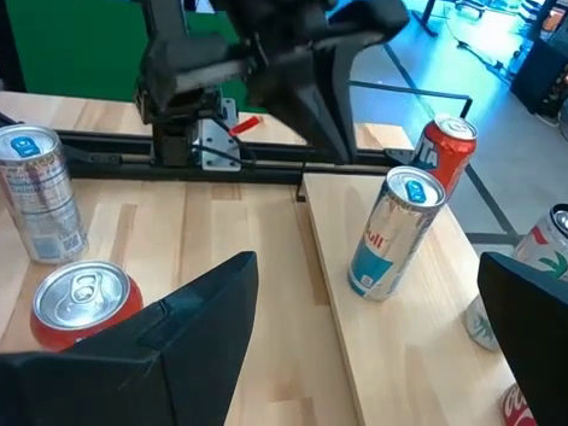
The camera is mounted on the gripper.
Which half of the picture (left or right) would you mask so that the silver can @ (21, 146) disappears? Left
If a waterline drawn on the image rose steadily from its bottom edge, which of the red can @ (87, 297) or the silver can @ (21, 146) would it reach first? The red can
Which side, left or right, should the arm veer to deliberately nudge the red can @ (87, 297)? Left
